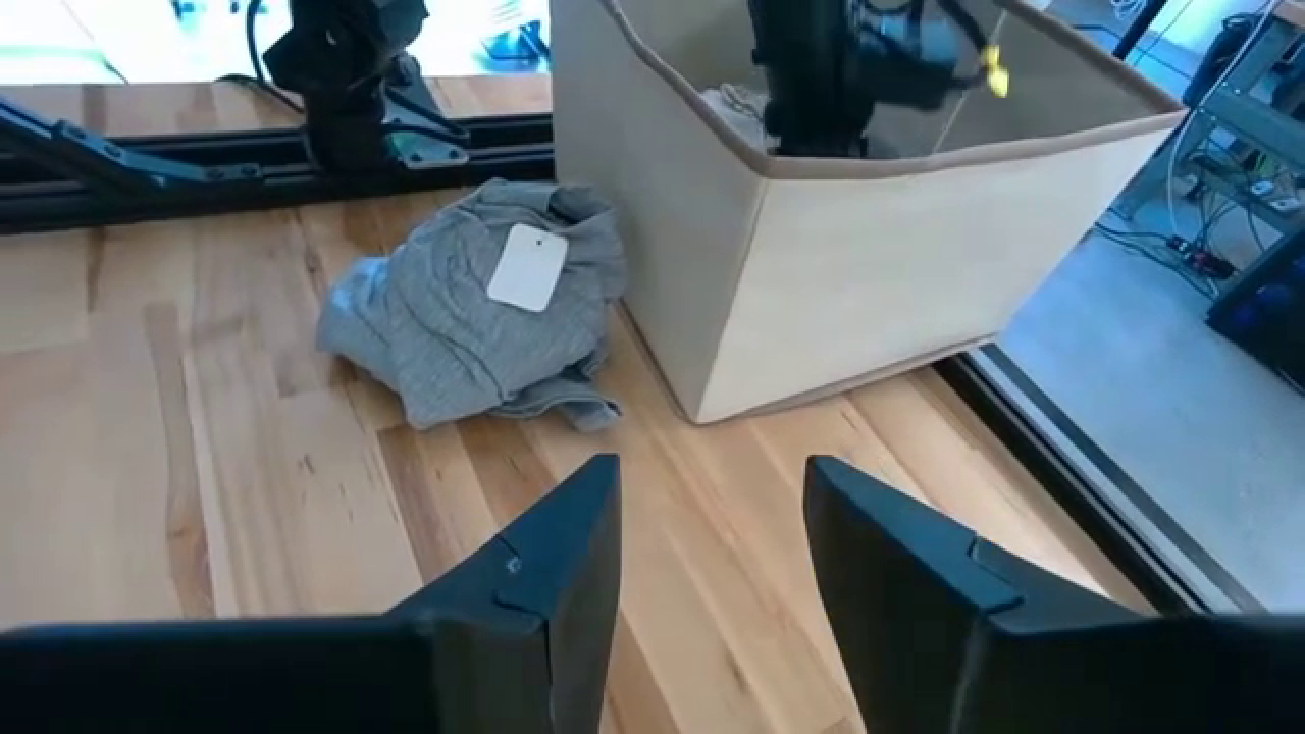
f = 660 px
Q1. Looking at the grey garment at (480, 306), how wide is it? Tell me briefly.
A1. Width-wise, the grey garment at (480, 306) comes in at 16.8 centimetres.

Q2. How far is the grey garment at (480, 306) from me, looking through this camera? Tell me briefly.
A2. Seen from the camera, the grey garment at (480, 306) lies at a depth of 37.0 centimetres.

